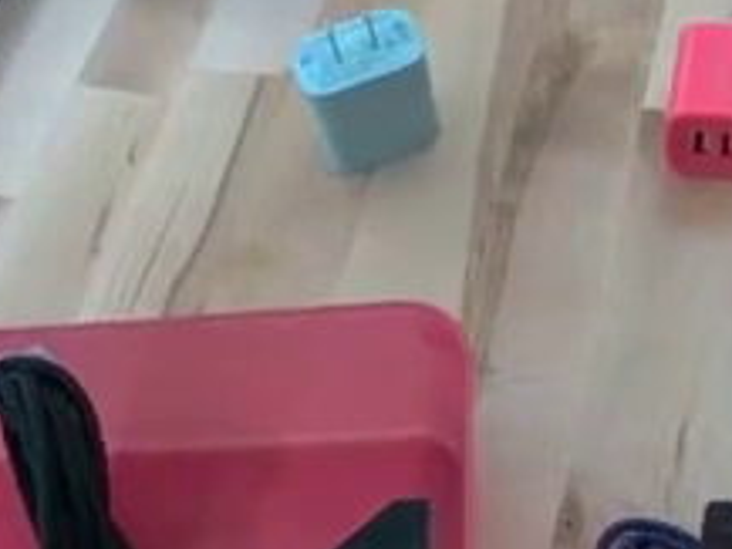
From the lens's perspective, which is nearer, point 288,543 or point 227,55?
point 288,543

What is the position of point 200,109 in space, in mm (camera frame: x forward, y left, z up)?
(425, 61, 61)

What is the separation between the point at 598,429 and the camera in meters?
0.32

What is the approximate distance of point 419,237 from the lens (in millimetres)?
374

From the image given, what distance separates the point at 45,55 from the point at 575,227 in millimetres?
229

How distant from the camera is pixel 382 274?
0.37 m

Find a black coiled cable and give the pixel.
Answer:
(42, 510)

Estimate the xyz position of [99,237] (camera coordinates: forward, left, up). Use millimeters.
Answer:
(402, 94, 12)

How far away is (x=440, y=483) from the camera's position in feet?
1.06

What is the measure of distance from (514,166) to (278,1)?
12.9 centimetres

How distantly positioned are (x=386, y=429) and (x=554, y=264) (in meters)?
0.08

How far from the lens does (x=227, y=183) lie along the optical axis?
40.3cm

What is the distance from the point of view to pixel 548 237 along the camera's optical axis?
363 mm

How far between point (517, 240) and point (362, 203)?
0.06 m

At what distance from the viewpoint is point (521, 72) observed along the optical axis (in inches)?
15.83

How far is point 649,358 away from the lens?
1.091 ft

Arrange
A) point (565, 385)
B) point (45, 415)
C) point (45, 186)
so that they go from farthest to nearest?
point (45, 186), point (565, 385), point (45, 415)
